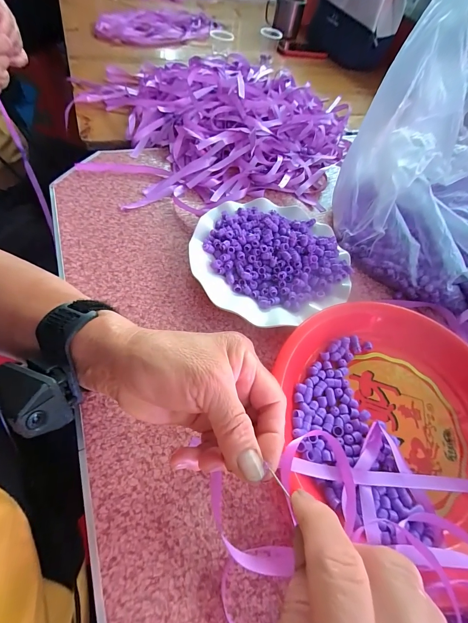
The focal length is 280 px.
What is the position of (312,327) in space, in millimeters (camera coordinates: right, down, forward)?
(78, 15, 281)

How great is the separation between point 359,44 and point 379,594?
1.12 m

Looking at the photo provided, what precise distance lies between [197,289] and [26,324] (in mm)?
159

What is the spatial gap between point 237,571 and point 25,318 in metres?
0.23

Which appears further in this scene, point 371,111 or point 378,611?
point 371,111

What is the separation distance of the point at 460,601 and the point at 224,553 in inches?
6.28

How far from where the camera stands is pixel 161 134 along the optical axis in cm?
45.3

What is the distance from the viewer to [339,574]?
0.11m

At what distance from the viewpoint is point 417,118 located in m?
0.30

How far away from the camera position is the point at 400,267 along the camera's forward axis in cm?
33.9

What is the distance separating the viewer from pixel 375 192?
330mm

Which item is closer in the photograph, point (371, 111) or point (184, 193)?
point (371, 111)

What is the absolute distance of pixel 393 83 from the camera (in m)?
0.29

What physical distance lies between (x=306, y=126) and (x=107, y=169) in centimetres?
32.2

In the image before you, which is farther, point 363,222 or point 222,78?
point 222,78

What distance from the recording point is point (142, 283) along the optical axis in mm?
310

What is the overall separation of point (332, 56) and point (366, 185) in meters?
0.76

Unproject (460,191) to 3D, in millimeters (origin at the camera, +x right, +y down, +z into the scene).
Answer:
(301, -160, 378)

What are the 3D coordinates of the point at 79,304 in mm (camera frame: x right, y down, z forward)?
(-112, -5, 207)

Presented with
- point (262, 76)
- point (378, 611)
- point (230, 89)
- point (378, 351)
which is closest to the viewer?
point (378, 611)

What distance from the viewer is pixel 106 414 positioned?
9.36 inches

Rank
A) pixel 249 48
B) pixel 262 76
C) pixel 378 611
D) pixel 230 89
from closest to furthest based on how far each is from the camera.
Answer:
pixel 378 611
pixel 230 89
pixel 262 76
pixel 249 48

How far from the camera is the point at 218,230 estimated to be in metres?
0.33
